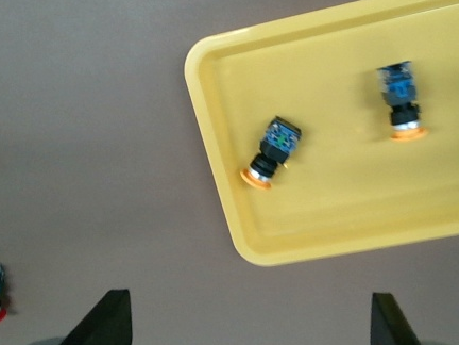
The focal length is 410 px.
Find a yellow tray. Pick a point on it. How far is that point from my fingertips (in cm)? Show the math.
Where the fingertips would meet: pixel (256, 302), depth ≈ 16.4 cm
Yellow tray: pixel (355, 191), depth ≈ 47.6 cm
Forward = object depth - fingertip depth = 47.6 - 16.4 = 31.2 cm
Right of the fingertips ≈ 9.4 cm
Down from the fingertips ≈ -1.6 cm
Distance = sqrt(forward^2 + right^2 + down^2) = sqrt(31.2^2 + 9.4^2 + (-1.6)^2) = 32.6 cm
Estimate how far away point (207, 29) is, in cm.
43.2
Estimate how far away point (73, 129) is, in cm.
47.5
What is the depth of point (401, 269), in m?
0.502
